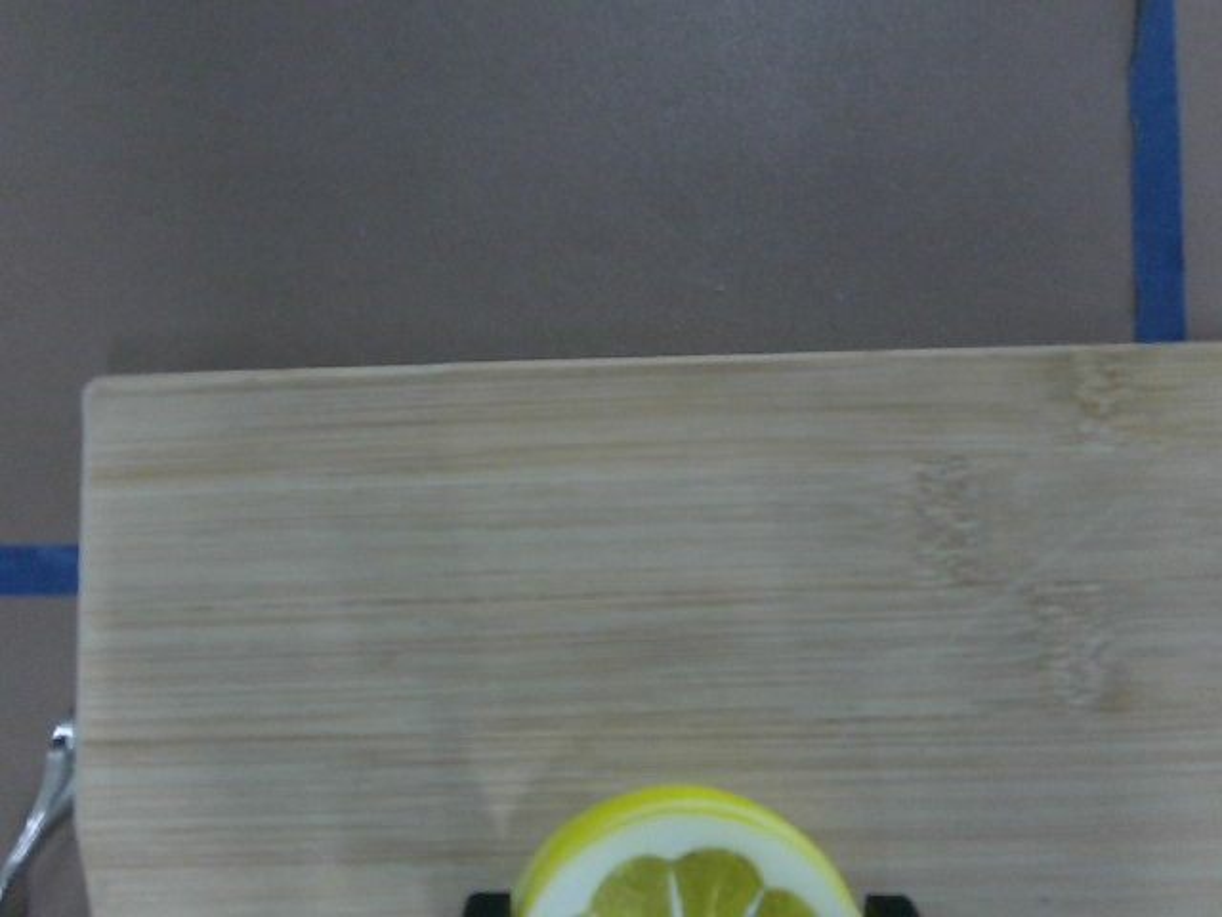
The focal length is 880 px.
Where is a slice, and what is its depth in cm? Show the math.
Location: (669, 851)
Edge pixels: (537, 852), (821, 852)
Size in the image = 821 - 537 = 284 px
Actual size ≈ 4.5 cm
Depth = focal length · actual size / size in the image = 880 · 4.5 / 284 = 13.9 cm
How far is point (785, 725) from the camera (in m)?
0.16
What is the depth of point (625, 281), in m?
0.18
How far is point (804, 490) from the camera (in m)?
0.17
